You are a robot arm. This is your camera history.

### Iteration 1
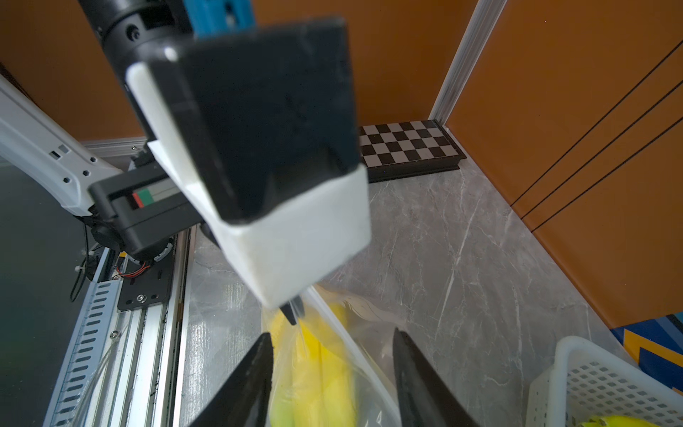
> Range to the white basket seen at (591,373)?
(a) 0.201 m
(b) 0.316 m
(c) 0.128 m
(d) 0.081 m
b
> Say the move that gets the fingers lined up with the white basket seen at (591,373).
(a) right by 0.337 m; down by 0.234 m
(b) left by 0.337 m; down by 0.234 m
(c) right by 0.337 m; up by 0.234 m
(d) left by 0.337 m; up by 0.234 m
a

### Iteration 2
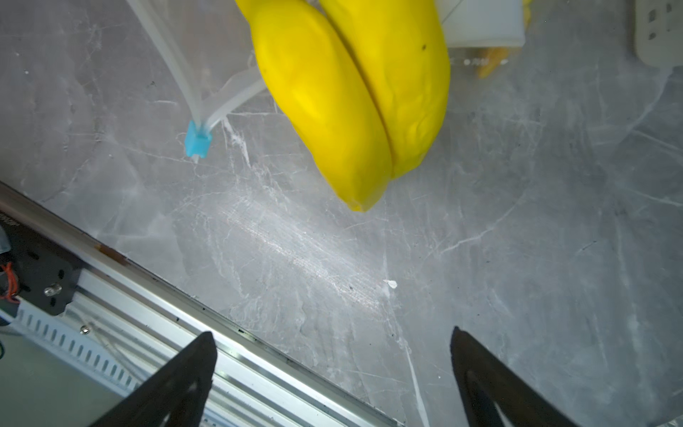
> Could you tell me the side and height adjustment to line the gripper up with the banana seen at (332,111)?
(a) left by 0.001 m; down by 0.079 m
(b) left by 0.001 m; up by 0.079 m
b
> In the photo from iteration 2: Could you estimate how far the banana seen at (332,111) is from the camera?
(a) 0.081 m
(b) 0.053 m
a
